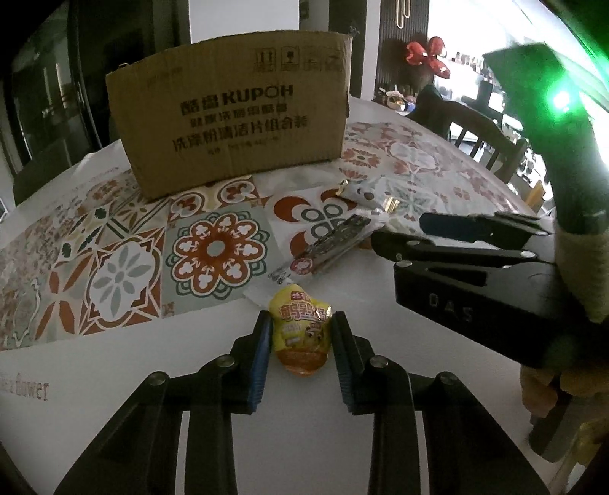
[request] depth of the small yellow-and-orange snack pouch @ 301,334
[reply] 10 centimetres.
[request] closer to camera: point 157,212 or point 444,249?
[reply] Point 444,249.
[request] Camera distance of point 391,80?
[reply] 185 centimetres.
[request] Answer this for the image: point 284,407 closer to the camera than point 210,337? Answer yes or no.
[reply] Yes.
[request] 5 centimetres — is point 329,313 closer than that to the camera? Answer yes or no.
[reply] No.
[request] Would point 292,316 be more than 25 centimetres from the camera in this shot? Answer yes or no.
[reply] No.
[request] What distance separates point 292,316 from the small yellow-and-orange snack pouch @ 301,334?
[reply] 1 centimetre.
